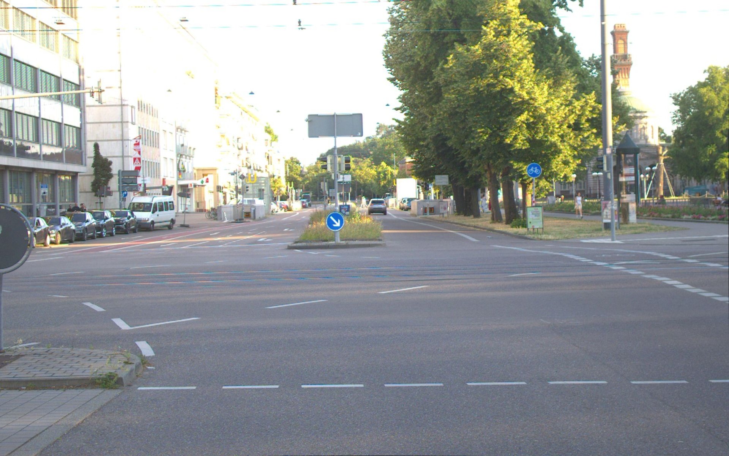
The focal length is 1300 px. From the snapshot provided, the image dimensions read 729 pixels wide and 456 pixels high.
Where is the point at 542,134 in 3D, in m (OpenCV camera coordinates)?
(8.58, -4.18, 61.70)

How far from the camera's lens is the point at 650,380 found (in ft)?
37.8

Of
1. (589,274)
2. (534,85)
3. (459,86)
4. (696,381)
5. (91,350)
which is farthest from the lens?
(459,86)

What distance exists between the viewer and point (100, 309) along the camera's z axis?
1904 cm

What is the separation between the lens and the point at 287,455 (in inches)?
323

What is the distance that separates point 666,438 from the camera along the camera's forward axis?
8.65 metres

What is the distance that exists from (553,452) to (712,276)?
15444 millimetres

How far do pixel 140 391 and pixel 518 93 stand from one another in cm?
4958

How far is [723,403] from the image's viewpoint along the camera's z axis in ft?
33.3

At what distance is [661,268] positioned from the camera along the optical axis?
1003 inches

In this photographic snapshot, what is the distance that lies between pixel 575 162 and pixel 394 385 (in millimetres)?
50601

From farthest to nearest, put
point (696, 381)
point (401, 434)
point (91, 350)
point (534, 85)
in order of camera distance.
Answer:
point (534, 85) → point (91, 350) → point (696, 381) → point (401, 434)

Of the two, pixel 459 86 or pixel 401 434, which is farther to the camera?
pixel 459 86

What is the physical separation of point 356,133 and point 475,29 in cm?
2318

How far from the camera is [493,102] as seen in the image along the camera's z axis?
6104cm

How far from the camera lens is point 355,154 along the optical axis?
47357 mm

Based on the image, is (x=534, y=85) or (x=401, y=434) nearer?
(x=401, y=434)

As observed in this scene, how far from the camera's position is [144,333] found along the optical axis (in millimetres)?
15728

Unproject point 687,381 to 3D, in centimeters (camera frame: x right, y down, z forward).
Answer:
(286, 137, 1140)

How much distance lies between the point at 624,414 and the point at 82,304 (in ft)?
38.9

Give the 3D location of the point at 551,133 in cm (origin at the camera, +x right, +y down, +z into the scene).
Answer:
(873, -410, 6010)

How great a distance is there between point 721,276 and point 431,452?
15730mm

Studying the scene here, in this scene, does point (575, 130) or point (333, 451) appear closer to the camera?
point (333, 451)
